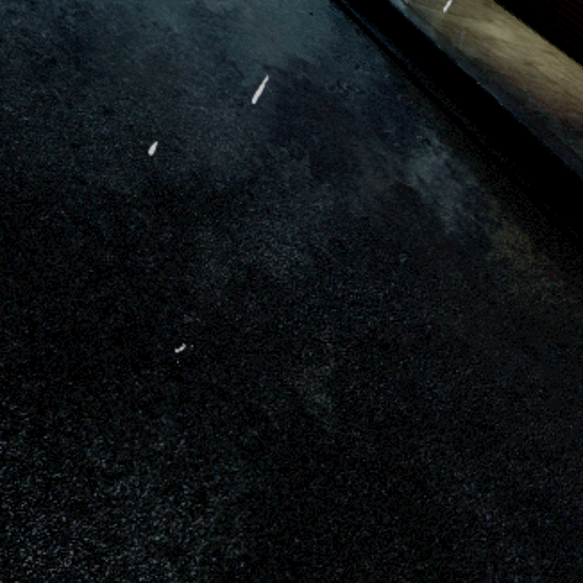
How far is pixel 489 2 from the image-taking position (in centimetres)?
906

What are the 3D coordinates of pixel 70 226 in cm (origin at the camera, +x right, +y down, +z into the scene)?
(-104, -29, 315)

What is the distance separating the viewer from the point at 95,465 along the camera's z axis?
216cm

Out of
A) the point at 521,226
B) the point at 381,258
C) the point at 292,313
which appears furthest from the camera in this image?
the point at 521,226

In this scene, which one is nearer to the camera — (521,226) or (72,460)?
(72,460)

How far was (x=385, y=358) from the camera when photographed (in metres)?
2.90

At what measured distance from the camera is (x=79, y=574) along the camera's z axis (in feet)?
6.09

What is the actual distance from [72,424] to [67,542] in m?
0.47

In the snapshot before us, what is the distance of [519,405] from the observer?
2848mm

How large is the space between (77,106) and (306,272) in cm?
185

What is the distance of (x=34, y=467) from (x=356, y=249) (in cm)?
215

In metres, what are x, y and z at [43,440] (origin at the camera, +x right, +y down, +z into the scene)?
(-0.86, 0.55, 2.20)

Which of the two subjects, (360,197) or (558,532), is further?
(360,197)

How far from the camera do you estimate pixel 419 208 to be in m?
4.19

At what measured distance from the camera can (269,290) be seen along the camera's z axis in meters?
3.11

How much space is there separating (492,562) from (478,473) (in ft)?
1.43

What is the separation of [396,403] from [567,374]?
122cm

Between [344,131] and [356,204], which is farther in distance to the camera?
[344,131]

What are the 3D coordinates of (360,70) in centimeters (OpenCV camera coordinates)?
(74, -215, 597)

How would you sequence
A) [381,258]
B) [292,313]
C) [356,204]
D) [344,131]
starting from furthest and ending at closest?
[344,131] → [356,204] → [381,258] → [292,313]

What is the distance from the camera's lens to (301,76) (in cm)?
544

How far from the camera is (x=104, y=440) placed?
224 cm

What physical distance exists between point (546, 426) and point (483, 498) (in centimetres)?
68
